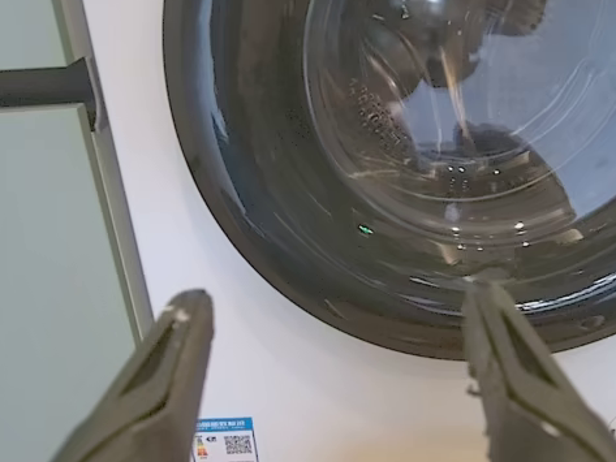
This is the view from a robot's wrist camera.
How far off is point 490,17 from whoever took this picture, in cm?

46.7 cm

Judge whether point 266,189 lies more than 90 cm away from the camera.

No

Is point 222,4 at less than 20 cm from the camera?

No

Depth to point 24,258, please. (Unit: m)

0.566 m

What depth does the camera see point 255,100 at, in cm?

46.8 cm

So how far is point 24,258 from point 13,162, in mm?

91 mm

